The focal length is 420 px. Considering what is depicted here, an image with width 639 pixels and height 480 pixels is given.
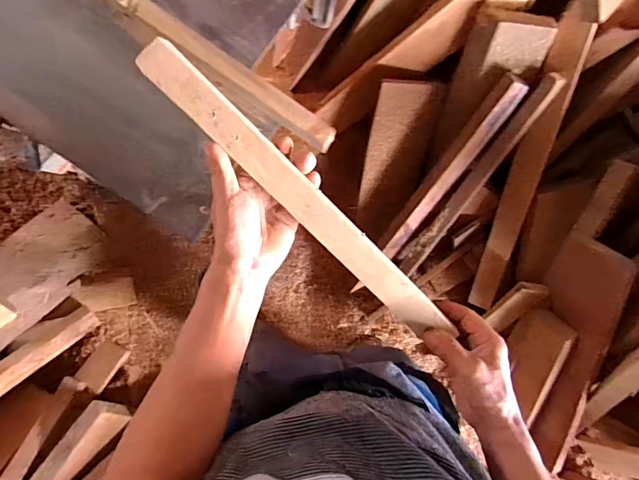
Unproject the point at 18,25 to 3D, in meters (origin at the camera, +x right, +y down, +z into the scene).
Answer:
(-0.442, -0.316, 0.636)

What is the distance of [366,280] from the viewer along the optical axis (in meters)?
0.454

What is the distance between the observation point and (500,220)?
1.060m

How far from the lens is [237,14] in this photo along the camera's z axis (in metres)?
0.678

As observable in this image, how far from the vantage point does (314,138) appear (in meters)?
0.636

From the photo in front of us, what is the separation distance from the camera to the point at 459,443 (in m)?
0.414

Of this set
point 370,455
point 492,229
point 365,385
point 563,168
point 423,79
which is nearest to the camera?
point 370,455

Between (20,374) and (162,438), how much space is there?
3.033 feet

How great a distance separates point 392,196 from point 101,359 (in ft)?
3.063

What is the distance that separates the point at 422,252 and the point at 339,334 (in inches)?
15.52

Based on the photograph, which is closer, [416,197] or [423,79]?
[423,79]

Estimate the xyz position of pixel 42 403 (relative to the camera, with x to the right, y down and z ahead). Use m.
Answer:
(-0.680, 0.402, 1.060)

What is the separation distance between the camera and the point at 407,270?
46.46 inches

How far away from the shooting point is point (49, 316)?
3.653 ft

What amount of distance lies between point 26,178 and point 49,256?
287 millimetres

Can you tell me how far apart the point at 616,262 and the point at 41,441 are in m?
1.404

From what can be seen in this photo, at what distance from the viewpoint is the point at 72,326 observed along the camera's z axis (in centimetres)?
112.6

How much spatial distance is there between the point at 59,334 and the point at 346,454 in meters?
1.026

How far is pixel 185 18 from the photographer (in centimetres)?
67.0

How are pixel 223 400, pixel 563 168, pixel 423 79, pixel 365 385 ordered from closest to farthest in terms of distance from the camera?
pixel 223 400 < pixel 365 385 < pixel 423 79 < pixel 563 168

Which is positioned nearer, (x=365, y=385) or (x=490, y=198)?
(x=365, y=385)

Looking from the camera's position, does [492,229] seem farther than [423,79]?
Yes

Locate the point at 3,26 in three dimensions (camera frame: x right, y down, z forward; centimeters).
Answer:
(-45.7, -31.0, 62.7)
